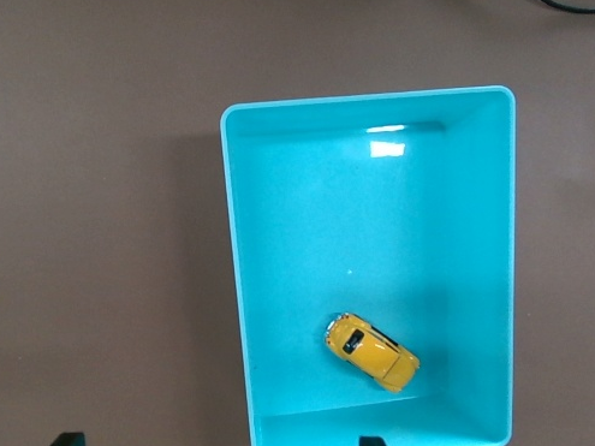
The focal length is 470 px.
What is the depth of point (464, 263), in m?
0.462
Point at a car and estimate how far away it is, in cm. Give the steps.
Pixel: (373, 352)
Opposite edges: (331, 324), (411, 379)
Apparent size = sqrt((411 - 331)^2 + (379 - 324)^2) = 97 px
Real size ≈ 10.4 cm
Distance = focal length * real size / apparent size = 470 * 10.4 / 97 = 50.4 cm
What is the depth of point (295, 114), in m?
0.397
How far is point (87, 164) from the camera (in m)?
0.450
